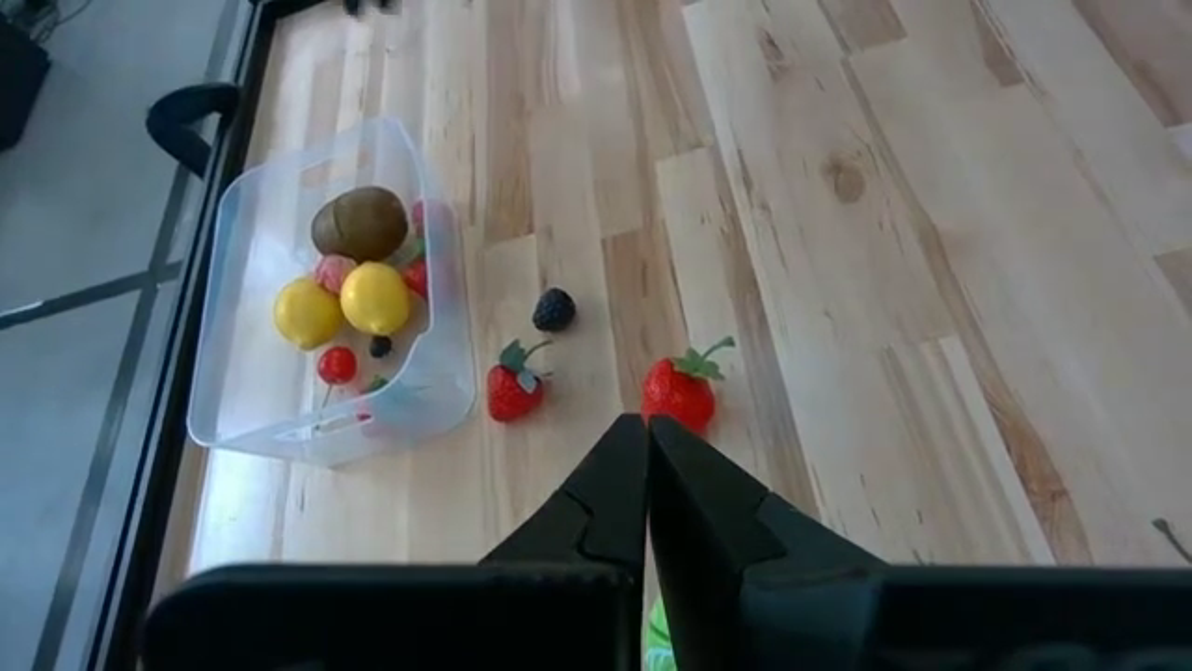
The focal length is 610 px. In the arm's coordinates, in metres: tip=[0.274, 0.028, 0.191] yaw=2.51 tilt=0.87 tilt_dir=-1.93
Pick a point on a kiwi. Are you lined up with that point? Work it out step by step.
Kiwi: pixel (358, 220)
Going straight down, the gripper lands at: (759, 574)
Offset right in the image: about -0.220 m
Offset up in the image: about 0.217 m
Image right, in the arm's axes = (cos(yaw), sin(yaw)) = (cos(2.51), sin(2.51)) = (-0.807, 0.590)
Image up, in the arm's axes = (-sin(yaw), cos(yaw)) = (-0.590, -0.807)
Move = offset right * image right + offset up * image up = -0.220 * (-0.807, 0.590) + 0.217 * (-0.590, -0.807) = (0.050, -0.305) m
Target = tip + move = (0.274, 0.028) + (0.050, -0.305) = (0.324, -0.277) m
Distance to move = sqrt(0.050^2 + (-0.305)^2) = 0.309 m
Lined up (within 0.02 m)? 0.309 >= 0.02, so no
